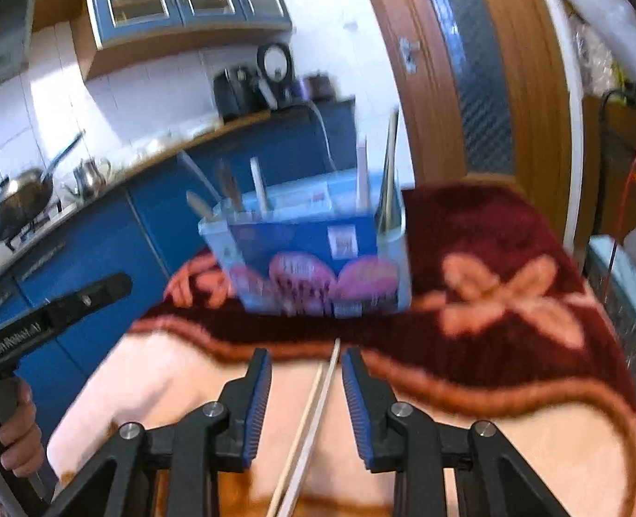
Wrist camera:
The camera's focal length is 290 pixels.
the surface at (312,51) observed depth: 1.314 m
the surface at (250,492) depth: 0.135 m
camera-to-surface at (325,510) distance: 0.118 m
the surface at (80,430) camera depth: 0.191 m
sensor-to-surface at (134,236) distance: 0.647 m
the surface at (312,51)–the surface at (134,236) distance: 1.383 m
